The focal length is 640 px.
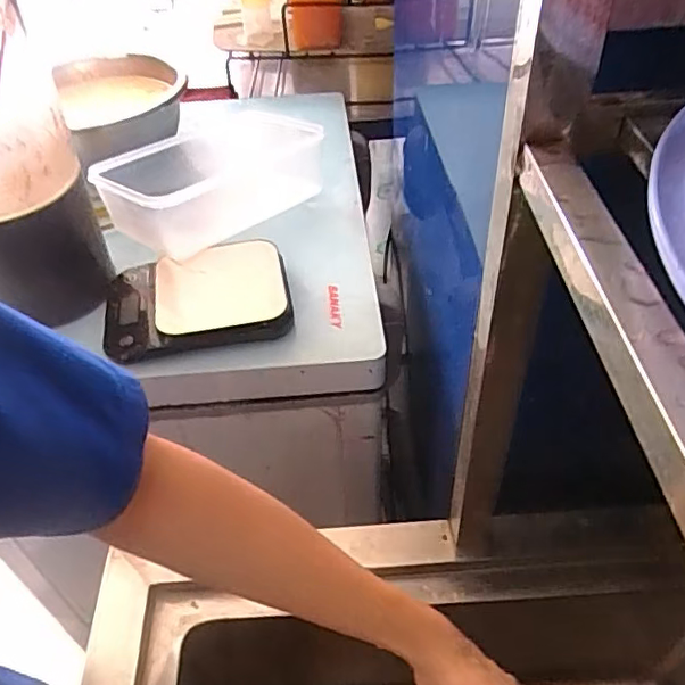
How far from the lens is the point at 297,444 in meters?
0.723

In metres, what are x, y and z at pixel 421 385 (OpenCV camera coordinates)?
(0.188, 0.102, 1.527)

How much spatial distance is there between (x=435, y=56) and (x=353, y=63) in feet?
0.545

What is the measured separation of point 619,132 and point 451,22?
82.7 cm

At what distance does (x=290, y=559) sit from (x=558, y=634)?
360 mm

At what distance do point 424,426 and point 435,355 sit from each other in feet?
0.628

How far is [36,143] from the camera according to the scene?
0.568 m

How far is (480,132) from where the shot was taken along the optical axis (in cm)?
116.0

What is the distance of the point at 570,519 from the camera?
0.608m

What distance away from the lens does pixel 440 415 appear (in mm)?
1540

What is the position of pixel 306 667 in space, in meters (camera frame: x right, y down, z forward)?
(-0.040, 0.363, 0.717)

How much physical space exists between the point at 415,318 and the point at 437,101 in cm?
49.2

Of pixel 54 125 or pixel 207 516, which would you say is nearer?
pixel 207 516

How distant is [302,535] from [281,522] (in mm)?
16

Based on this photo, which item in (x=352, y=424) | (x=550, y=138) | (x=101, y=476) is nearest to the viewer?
(x=550, y=138)

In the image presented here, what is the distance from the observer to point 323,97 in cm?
102.6

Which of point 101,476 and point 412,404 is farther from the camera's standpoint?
point 412,404

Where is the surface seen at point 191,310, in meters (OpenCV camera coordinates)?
(-0.159, -0.034, 0.676)

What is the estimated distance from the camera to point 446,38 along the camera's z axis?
1057 mm

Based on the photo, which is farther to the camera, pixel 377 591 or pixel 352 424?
pixel 352 424

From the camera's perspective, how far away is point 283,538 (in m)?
0.401

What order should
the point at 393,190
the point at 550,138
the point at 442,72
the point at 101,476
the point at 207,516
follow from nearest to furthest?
the point at 550,138
the point at 101,476
the point at 207,516
the point at 442,72
the point at 393,190

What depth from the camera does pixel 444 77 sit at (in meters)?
1.097
